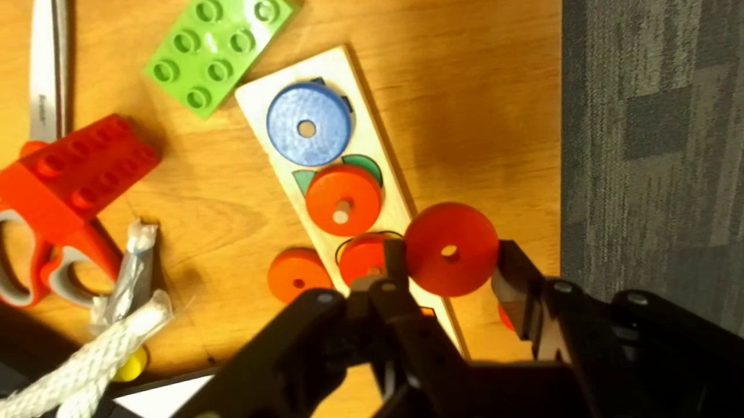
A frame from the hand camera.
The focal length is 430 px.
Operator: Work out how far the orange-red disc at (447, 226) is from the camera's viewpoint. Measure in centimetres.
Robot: 15.2 centimetres.
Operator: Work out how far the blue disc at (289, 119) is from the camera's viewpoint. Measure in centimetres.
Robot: 18.0 centimetres.
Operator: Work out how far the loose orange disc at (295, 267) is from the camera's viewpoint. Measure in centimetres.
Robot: 23.3 centimetres.
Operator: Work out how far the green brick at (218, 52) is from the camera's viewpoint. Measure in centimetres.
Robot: 17.1 centimetres.
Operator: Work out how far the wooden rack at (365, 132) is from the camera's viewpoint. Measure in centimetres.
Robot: 19.3 centimetres.
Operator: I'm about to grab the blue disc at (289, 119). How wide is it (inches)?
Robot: 1.4 inches.
